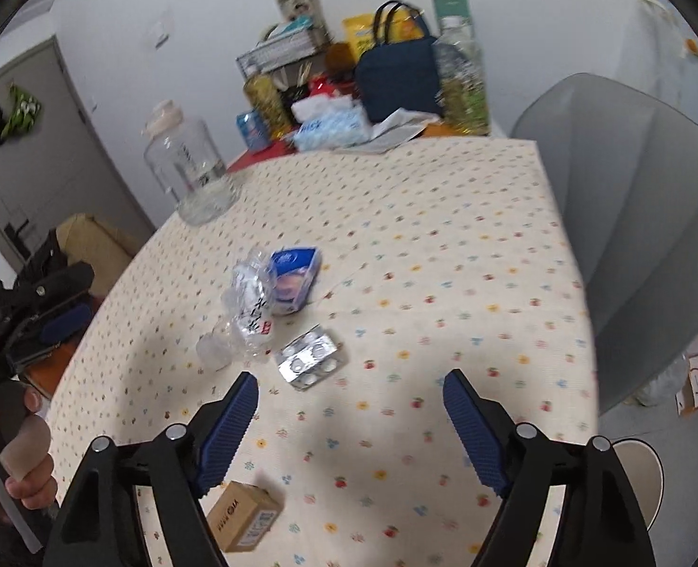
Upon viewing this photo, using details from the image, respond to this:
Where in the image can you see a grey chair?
[633,235]

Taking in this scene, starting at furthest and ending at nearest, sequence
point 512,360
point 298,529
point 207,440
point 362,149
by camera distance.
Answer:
point 362,149
point 512,360
point 298,529
point 207,440

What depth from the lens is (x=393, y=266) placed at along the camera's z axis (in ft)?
0.882

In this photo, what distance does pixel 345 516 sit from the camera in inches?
5.34

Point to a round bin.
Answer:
(641, 467)

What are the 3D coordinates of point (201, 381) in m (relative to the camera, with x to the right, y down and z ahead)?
(-0.136, 0.089, 0.232)

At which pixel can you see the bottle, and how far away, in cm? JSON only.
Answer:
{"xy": [248, 307], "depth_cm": 19.9}

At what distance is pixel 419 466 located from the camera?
149 mm

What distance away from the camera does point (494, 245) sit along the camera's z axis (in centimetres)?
25.6

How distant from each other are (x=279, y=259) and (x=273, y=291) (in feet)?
0.282

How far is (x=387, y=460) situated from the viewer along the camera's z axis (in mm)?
157

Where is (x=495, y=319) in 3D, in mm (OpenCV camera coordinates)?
(113, 27, 204)

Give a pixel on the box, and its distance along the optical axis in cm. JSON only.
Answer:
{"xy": [244, 523], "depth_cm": 11.7}

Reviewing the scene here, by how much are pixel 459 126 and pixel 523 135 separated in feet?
0.403

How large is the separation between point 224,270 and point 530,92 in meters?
0.969

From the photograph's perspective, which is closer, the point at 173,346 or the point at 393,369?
the point at 393,369

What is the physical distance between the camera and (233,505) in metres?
0.125

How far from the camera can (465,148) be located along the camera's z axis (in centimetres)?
40.0

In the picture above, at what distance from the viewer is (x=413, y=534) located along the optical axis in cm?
11.9

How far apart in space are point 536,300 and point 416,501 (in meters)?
0.177

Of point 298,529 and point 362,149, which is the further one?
point 362,149
